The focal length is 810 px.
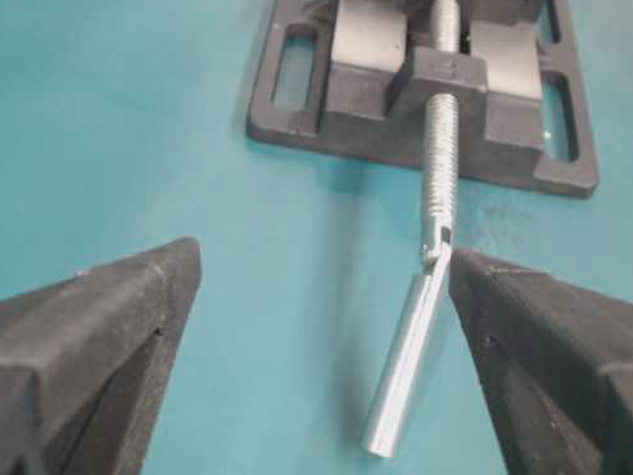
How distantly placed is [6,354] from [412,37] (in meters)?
0.342

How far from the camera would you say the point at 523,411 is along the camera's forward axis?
5.27 inches

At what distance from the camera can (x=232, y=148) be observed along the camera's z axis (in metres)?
0.362

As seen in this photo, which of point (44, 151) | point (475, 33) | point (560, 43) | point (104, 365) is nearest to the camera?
point (104, 365)

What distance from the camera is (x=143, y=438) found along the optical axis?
5.24 inches

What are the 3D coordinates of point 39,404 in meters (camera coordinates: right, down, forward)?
(-0.031, 0.019, 0.090)

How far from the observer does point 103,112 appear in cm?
36.3

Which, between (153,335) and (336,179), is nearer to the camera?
(153,335)

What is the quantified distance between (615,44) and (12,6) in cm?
33.3

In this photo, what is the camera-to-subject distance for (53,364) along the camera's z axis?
93mm

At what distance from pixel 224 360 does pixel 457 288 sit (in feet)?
0.492

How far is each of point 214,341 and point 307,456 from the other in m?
0.054

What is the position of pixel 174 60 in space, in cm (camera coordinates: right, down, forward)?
(-7.0, -8.7, 39.4)

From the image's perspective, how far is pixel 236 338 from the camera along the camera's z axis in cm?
30.0

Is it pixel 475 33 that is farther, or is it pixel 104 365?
pixel 475 33

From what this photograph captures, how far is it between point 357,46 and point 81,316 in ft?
0.953

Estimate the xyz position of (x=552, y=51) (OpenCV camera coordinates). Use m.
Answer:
(0.128, -0.101, 0.434)

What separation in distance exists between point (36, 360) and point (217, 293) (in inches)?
8.61

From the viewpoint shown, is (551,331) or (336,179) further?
(336,179)

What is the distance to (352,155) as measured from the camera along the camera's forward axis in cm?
36.7

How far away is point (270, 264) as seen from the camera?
1.062ft

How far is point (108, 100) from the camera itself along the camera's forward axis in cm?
36.9

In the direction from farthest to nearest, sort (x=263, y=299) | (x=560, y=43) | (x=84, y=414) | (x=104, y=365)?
(x=560, y=43) → (x=263, y=299) → (x=84, y=414) → (x=104, y=365)
